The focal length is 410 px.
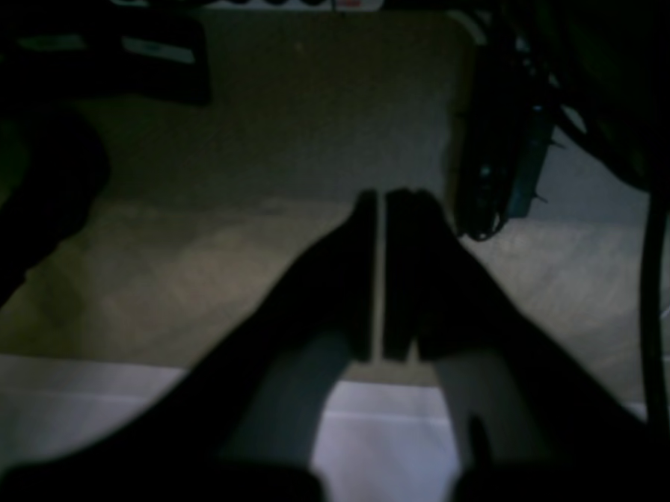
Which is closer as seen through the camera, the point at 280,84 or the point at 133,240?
the point at 280,84

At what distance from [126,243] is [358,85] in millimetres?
431

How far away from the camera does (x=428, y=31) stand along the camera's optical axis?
1.354 ft

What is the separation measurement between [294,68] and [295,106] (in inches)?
1.67

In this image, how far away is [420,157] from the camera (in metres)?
0.500

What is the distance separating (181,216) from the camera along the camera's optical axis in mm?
610

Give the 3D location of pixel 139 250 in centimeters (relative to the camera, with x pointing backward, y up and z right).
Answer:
(-66.7, 0.1, -29.4)

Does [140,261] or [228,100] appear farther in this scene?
[140,261]

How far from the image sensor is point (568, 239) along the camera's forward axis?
20.99 inches

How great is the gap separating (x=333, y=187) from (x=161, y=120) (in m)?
0.222

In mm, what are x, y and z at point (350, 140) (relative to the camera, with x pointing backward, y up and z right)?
(-501, 136, 21)

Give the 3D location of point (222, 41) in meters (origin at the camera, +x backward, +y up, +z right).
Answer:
(-0.454, 0.225, -0.118)

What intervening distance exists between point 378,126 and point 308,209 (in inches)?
6.05

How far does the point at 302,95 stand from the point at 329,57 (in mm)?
55

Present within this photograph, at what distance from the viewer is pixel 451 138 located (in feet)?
1.572

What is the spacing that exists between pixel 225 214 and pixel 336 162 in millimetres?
183

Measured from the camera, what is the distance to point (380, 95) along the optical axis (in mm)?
460

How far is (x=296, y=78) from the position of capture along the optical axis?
1.528ft

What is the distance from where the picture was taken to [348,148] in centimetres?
50.6

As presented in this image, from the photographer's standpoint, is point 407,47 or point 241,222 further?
point 241,222

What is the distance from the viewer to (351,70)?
45.0 centimetres
